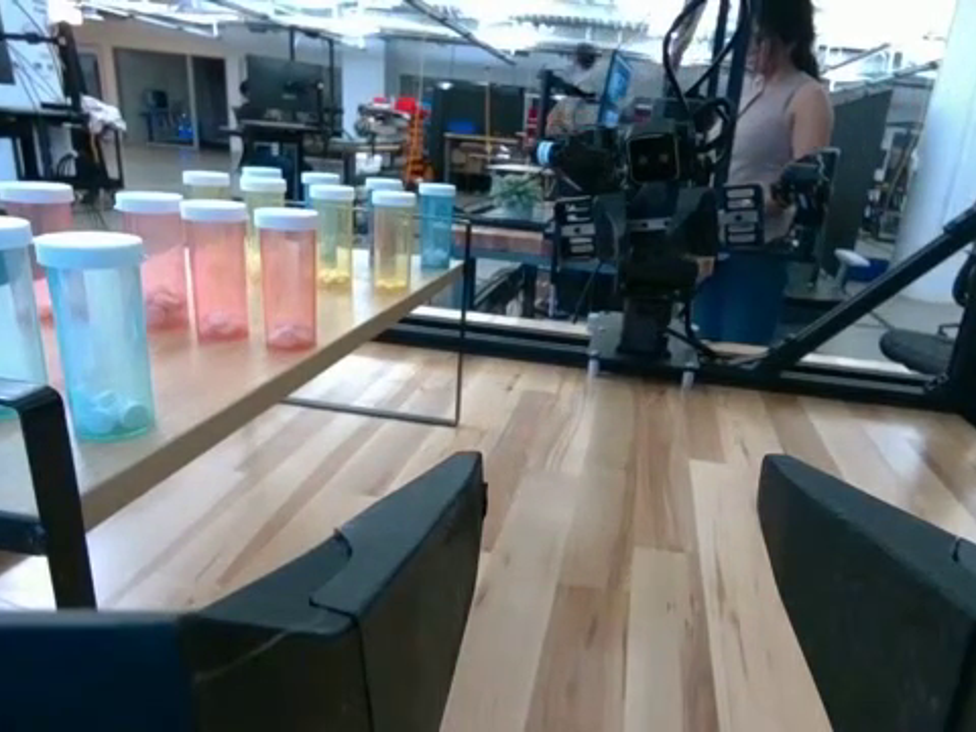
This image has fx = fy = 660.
What's the physical length of the white-capped blue bottle at (92,261)?
1. 39 millimetres
2. 15 millimetres
3. 63 millimetres
4. 25 millimetres
-> 3
Tell me how far into the scene the translucent blue bottle at (440,220) sits, measured from the camera.
1. 234 millimetres
2. 1017 millimetres
3. 112 millimetres
4. 488 millimetres
-> 4
Looking at this photo, what's the depth of the white-capped blue bottle at (92,261)?
1. 185 millimetres
2. 314 millimetres
-> 1
